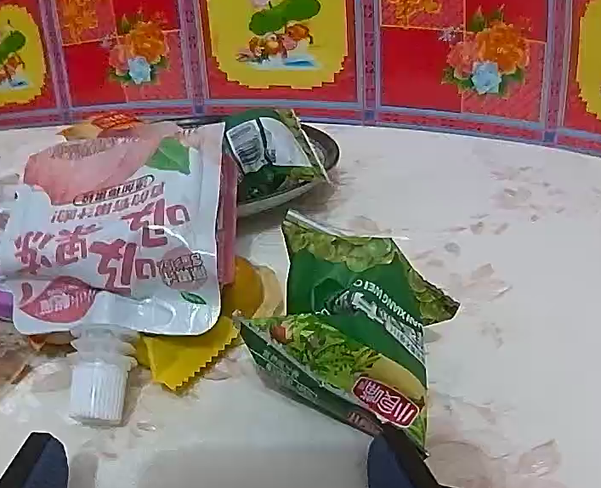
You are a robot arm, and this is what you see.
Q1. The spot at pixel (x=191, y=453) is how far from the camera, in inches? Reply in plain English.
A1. The spot at pixel (x=191, y=453) lies at roughly 5.0 in from the camera.

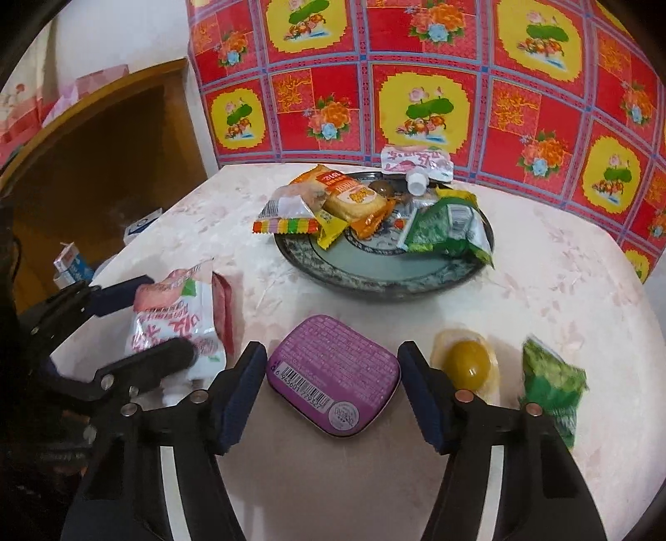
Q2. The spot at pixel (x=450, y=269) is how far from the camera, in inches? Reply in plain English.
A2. The spot at pixel (x=450, y=269) lies at roughly 6.3 in from the camera.

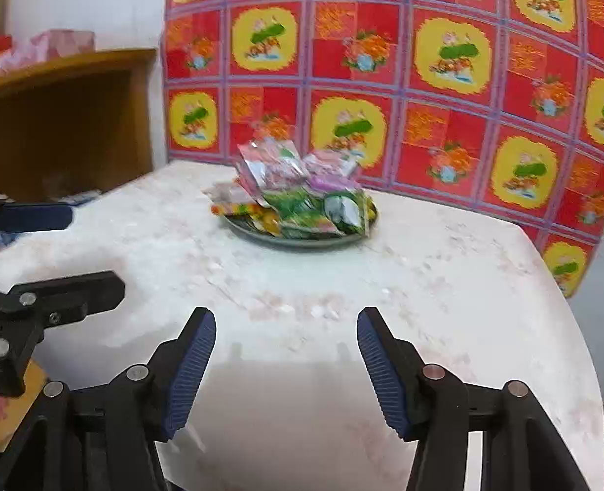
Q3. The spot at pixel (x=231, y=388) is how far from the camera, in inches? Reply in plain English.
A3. The spot at pixel (x=231, y=388) lies at roughly 6.2 in from the camera.

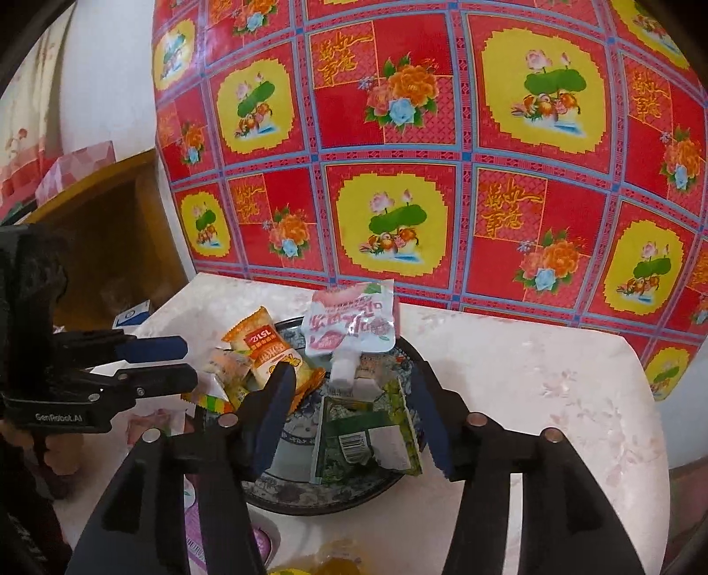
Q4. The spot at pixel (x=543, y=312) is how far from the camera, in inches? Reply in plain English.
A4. The spot at pixel (x=543, y=312) lies at roughly 9.5 in from the camera.

